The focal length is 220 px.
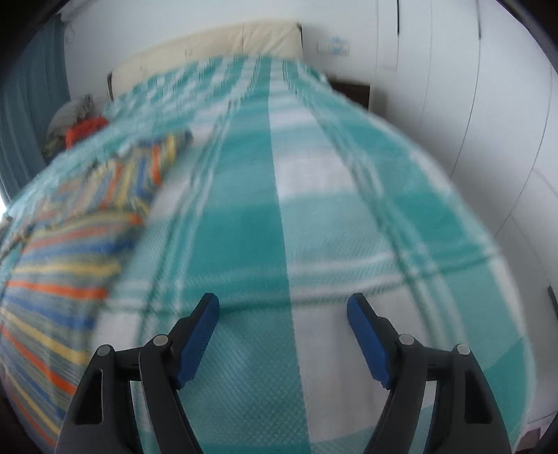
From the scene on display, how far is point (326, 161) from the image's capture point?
8.58 inches

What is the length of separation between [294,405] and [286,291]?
0.068 m

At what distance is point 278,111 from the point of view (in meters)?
0.355

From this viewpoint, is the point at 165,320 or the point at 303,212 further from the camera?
the point at 303,212

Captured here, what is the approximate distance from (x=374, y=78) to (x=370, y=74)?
0.048 meters

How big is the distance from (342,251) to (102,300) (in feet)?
0.620

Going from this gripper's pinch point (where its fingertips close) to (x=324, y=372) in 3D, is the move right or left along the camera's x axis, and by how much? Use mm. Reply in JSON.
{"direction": "right", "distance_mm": 21}

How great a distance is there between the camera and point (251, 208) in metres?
0.181

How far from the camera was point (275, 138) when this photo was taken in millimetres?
267

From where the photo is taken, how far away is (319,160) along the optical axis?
0.219 m

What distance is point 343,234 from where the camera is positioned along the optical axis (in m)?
0.154

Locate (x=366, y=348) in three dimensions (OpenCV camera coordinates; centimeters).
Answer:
(3.7, 4.8, 8.1)

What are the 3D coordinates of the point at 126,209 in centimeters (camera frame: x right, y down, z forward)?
(-17.3, -3.4, 19.2)

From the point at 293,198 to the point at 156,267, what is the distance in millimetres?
128

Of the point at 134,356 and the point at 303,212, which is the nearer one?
the point at 134,356

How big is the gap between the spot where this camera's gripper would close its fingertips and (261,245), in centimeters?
4.3

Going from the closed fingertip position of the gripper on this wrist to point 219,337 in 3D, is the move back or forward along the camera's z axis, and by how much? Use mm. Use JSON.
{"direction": "back", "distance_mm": 20}

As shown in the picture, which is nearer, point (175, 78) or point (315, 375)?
point (315, 375)

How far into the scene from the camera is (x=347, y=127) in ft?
0.919

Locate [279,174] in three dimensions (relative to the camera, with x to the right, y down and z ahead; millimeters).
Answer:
(-3, -66, 210)

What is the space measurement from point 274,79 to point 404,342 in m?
1.224

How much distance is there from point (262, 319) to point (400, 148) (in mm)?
269

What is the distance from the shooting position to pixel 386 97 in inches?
47.65

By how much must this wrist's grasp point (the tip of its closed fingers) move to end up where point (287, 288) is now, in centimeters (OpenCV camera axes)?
(0.3, -0.6, 0.1)

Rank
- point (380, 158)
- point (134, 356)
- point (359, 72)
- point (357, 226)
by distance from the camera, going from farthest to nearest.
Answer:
point (359, 72), point (380, 158), point (357, 226), point (134, 356)

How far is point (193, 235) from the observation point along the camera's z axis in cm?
16.5

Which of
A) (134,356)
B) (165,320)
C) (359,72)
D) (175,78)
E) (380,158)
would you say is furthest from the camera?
(359,72)
